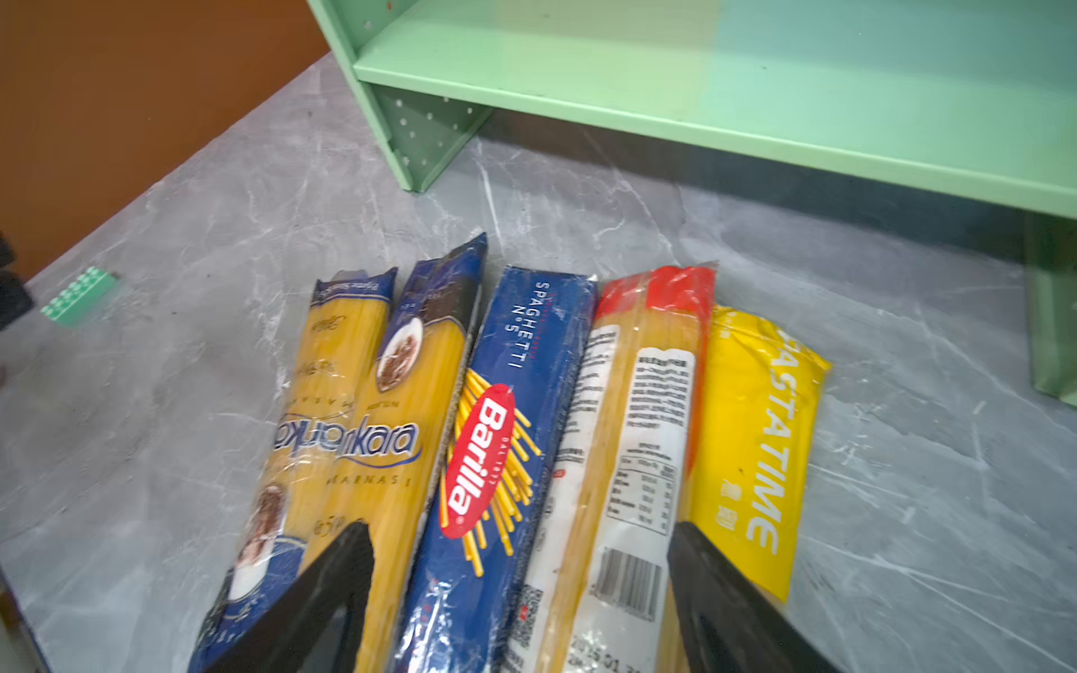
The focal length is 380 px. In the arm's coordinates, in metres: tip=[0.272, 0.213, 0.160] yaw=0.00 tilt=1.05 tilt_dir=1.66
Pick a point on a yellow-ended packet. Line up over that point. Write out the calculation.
Yellow-ended packet: at (764, 374)
Going straight down, the gripper lands at: (555, 562)
Offset right in the image ~ 0.129 m
Offset up in the image ~ 0.088 m
Image right, in the arm's axes = (cos(yaw), sin(yaw)) = (cos(0.00), sin(0.00)) = (1.000, 0.000)
Image up, in the arm's axes = (-sin(yaw), cos(yaw)) = (0.000, 1.000)
Move = offset right * image right + offset up * image up = 0.129 * (1.000, 0.000) + 0.088 * (0.000, 1.000) = (0.129, 0.088) m
New position = tip + move = (0.272, 0.213) + (0.129, 0.088) = (0.401, 0.301) m
Distance to move = sqrt(0.129**2 + 0.088**2) = 0.156 m
Lined up before the move (within 0.02 m)? 0.156 >= 0.02, so no
